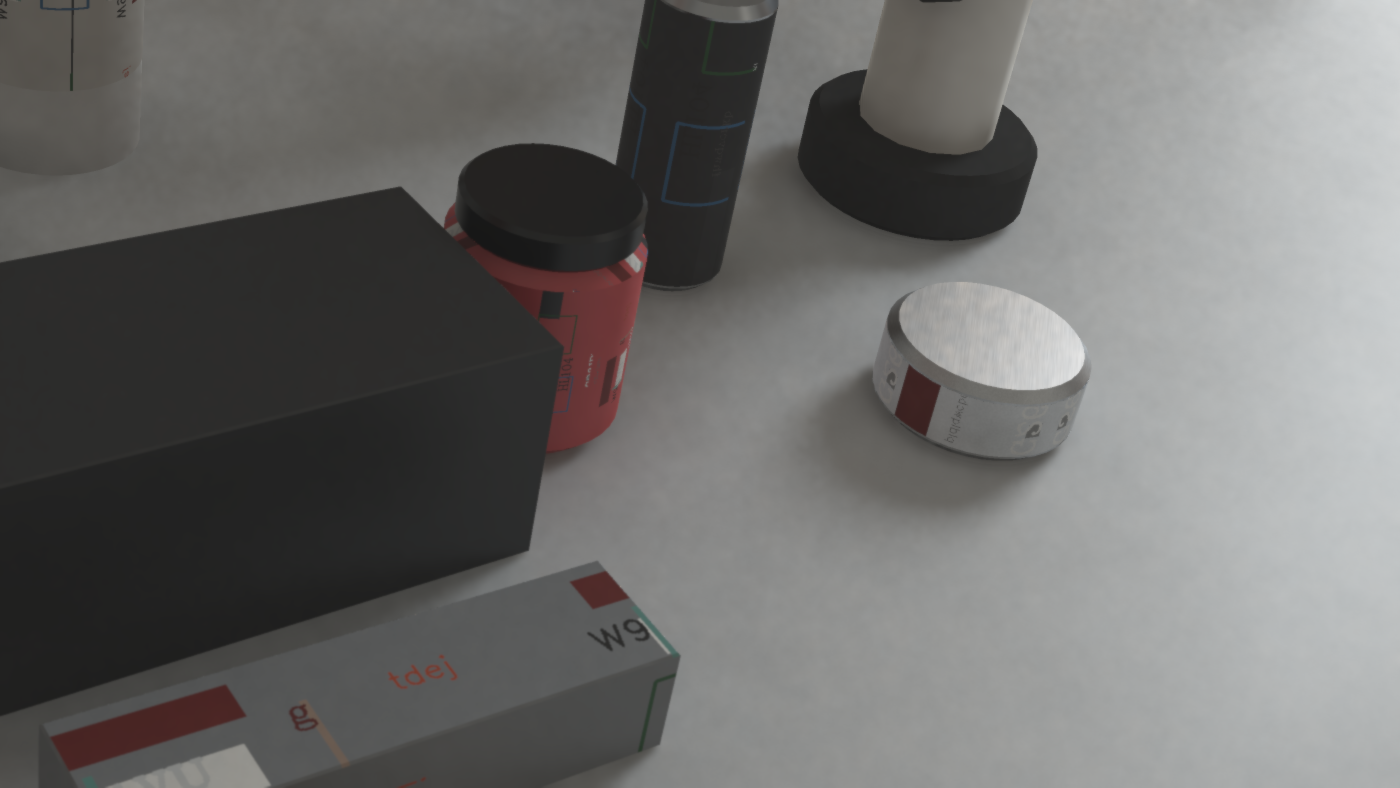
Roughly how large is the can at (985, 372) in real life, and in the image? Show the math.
True span ≈ 8.3 cm
Edges: (881, 341), (1081, 401)
Apparent span = √((1081 - 881)² + (401 - 341)²) = 209 px
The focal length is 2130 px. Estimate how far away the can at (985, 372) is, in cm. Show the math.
Depth = focal length × true span / apparent span = 2130 × 8.3 / 209 = 84.6 cm
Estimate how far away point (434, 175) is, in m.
0.954
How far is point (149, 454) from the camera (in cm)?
62.0
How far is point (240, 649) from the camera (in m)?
0.687
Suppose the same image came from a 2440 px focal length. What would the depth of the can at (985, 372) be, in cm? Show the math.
Depth = focal length × true span / apparent span = 2440 × 8.3 / 209 = 96.9 cm
